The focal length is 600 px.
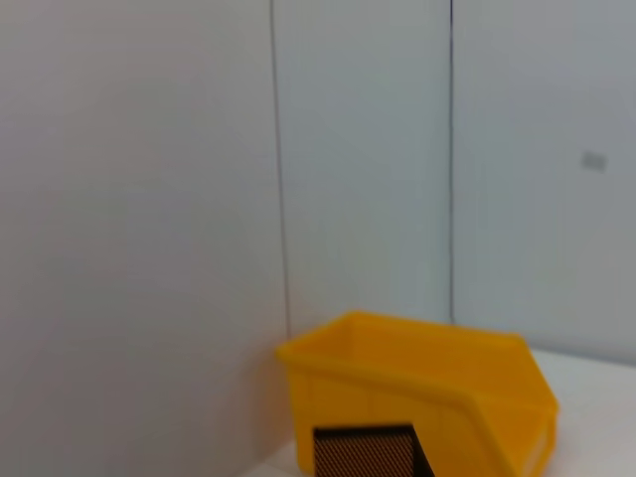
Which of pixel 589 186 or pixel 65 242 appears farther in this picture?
pixel 589 186

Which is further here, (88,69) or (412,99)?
(412,99)

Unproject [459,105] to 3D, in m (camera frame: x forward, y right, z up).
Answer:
(0.906, 0.221, 0.202)

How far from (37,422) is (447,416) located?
0.289m

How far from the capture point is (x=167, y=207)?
0.474m

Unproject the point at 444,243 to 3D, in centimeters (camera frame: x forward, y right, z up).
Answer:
(93.2, 20.5, -0.4)

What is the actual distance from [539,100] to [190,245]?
576 millimetres

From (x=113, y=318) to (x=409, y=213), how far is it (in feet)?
1.612

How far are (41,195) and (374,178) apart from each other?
439 millimetres

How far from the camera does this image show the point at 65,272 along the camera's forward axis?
406 mm

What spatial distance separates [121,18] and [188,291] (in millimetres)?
212

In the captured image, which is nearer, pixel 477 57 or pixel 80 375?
pixel 80 375

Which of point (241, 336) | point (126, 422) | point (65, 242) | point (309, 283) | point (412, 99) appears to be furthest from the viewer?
point (412, 99)

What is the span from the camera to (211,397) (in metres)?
0.527

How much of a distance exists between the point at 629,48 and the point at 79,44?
26.77 inches

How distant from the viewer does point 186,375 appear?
50.2 centimetres

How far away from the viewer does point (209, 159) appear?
1.668 feet

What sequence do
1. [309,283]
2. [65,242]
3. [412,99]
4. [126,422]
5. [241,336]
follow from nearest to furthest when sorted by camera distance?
[65,242], [126,422], [241,336], [309,283], [412,99]

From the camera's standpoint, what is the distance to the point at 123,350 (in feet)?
1.471

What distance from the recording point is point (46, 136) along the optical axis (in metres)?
0.389

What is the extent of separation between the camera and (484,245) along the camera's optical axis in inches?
35.99

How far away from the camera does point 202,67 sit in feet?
1.628

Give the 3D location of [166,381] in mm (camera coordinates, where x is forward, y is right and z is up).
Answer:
(484, -115, -111)
